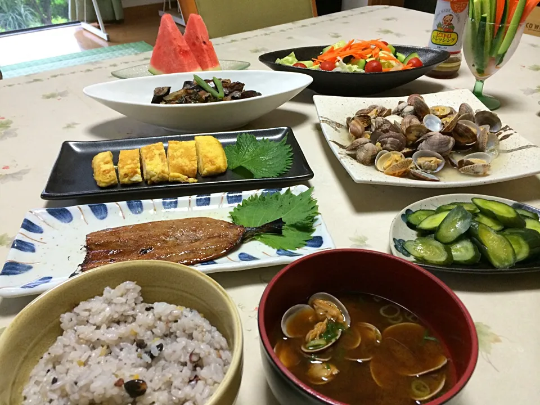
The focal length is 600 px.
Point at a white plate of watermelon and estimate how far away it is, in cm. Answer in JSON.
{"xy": [147, 72], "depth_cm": 90.6}
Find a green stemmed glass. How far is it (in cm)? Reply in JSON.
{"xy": [489, 52], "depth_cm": 78.9}
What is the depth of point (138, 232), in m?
0.580
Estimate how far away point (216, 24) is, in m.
1.174
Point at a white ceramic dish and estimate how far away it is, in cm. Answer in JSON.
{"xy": [199, 114], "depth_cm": 74.8}
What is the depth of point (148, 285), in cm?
47.3
